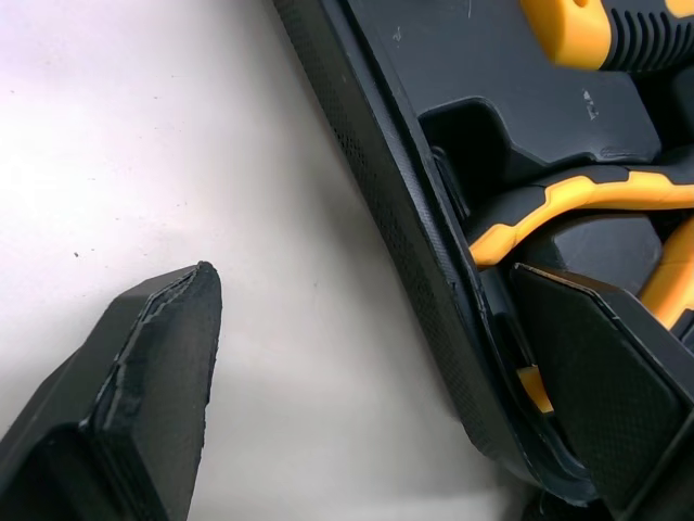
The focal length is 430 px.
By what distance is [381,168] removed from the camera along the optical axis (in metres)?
0.093

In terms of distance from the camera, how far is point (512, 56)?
0.103 m

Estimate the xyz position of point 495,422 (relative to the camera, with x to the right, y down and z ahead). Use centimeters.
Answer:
(3.2, 3.5, 9.2)

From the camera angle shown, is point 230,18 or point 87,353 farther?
point 230,18

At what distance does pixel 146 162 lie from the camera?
100mm

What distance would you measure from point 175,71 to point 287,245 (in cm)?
5.1

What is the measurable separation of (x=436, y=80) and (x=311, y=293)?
0.057 meters

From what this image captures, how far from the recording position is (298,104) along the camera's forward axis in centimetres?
11.3

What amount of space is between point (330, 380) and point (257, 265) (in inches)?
1.31

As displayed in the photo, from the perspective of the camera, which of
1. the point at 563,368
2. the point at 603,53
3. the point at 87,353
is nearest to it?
the point at 87,353

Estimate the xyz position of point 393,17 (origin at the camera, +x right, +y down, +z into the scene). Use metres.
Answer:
(0.010, -0.053, 0.092)

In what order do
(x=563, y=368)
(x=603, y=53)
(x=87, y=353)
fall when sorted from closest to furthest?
1. (x=87, y=353)
2. (x=563, y=368)
3. (x=603, y=53)

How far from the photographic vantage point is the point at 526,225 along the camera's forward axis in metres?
0.096

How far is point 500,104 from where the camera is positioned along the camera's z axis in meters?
0.099

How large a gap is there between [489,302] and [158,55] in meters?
0.099

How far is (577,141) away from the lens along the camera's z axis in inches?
4.13

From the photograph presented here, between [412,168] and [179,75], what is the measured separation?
64 mm

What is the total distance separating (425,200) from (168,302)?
0.053 metres

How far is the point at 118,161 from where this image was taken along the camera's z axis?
99 millimetres

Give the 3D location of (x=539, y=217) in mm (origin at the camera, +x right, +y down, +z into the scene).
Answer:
(44, -10, 98)

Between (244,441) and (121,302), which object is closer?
(121,302)

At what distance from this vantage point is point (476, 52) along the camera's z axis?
0.099 metres

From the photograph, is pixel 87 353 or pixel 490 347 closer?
pixel 87 353
